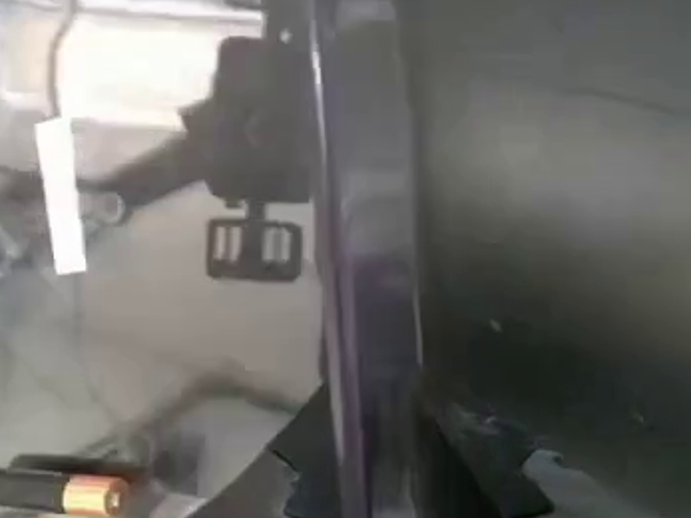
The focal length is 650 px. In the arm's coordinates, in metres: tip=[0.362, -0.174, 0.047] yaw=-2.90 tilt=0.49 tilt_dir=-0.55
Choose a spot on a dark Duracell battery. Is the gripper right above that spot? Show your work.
Dark Duracell battery: at (36, 491)
Where the gripper would land: (428, 361)
Offset right in the image: about -0.108 m
Offset up in the image: about -0.041 m
Image right, in the arm's axes = (cos(yaw), sin(yaw)) = (cos(-2.90), sin(-2.90)) = (-0.971, -0.239)
Image up, in the arm's axes = (-sin(yaw), cos(yaw)) = (0.239, -0.971)
Move = offset right * image right + offset up * image up = -0.108 * (-0.971, -0.239) + (-0.041) * (0.239, -0.971) = (0.095, 0.066) m
New position = tip + move = (0.362, -0.174) + (0.095, 0.066) = (0.457, -0.108) m
Distance to move = sqrt(0.095^2 + 0.066^2) = 0.116 m
Lined up (within 0.02 m)? 0.116 >= 0.02, so no
